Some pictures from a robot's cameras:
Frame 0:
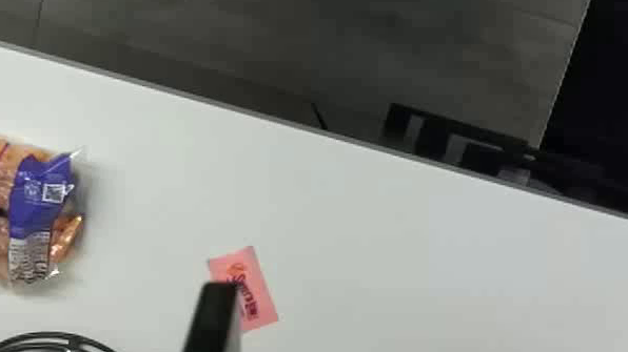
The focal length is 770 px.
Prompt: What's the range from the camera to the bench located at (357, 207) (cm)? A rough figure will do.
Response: About 57 cm.

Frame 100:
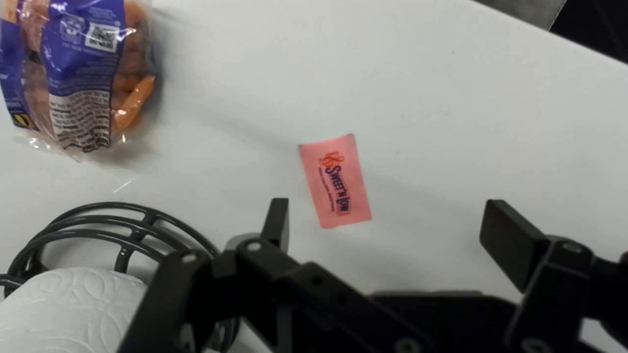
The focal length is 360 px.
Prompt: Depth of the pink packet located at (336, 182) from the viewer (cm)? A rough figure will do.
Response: About 24 cm.

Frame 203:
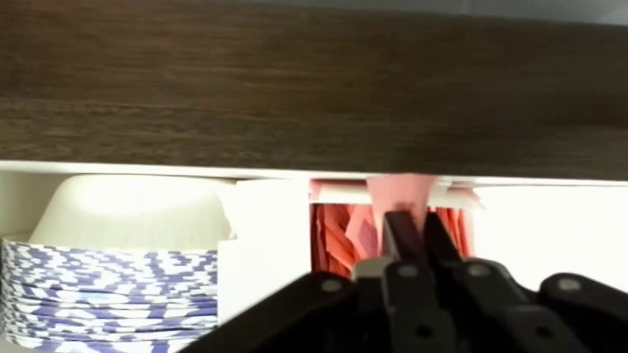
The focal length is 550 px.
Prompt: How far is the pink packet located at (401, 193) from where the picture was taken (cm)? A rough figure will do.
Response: About 18 cm.

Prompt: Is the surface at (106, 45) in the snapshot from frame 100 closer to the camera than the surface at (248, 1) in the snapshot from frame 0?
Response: Yes.

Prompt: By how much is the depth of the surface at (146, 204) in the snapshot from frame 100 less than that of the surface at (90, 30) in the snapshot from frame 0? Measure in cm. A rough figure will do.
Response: 112 cm.

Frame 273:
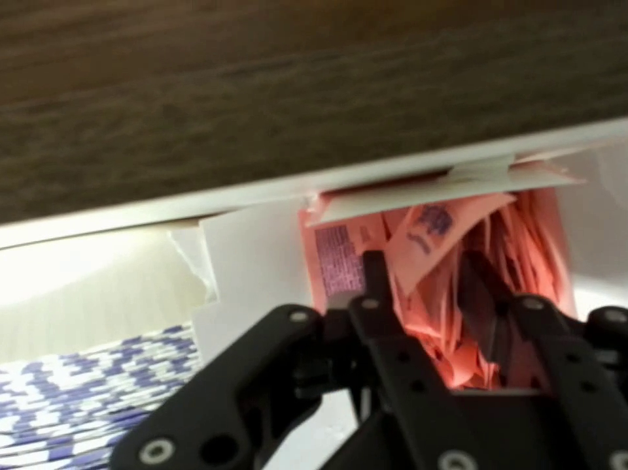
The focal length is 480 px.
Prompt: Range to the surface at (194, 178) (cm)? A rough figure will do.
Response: About 8 cm.

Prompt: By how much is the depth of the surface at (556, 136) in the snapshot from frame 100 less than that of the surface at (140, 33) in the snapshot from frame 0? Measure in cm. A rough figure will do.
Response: 116 cm.

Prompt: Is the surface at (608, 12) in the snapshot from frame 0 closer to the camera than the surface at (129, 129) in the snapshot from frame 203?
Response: No.

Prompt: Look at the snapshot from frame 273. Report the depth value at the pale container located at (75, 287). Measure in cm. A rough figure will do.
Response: About 15 cm.

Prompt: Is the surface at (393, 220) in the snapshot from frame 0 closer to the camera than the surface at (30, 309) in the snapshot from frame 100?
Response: No.

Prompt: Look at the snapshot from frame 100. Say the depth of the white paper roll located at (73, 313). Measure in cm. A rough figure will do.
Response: About 20 cm.

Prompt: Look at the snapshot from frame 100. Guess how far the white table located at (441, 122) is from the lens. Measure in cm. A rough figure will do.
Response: About 22 cm.

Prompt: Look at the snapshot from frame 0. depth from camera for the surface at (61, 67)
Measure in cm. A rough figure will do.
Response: About 54 cm.

